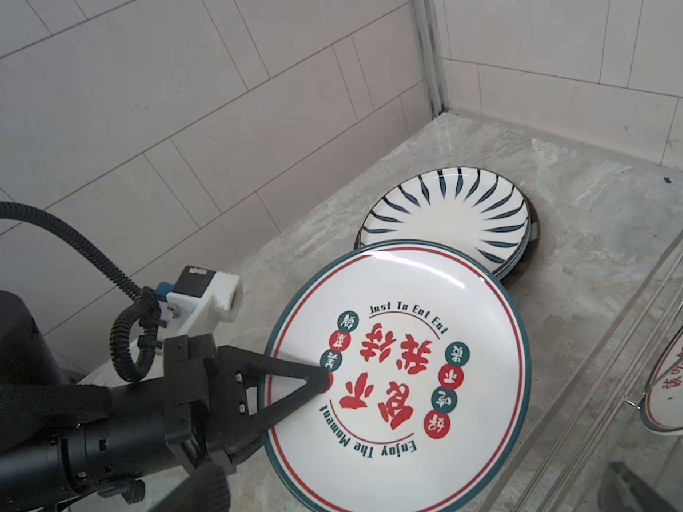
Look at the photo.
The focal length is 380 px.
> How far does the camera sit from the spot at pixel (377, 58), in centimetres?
65.6 cm.
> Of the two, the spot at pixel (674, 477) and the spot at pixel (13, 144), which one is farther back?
The spot at pixel (13, 144).
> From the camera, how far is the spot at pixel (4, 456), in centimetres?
24.0 cm.
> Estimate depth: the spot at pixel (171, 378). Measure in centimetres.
25.3 cm.
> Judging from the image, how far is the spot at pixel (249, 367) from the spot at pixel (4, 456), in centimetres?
13.0 cm.
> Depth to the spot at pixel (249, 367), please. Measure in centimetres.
28.9 cm.
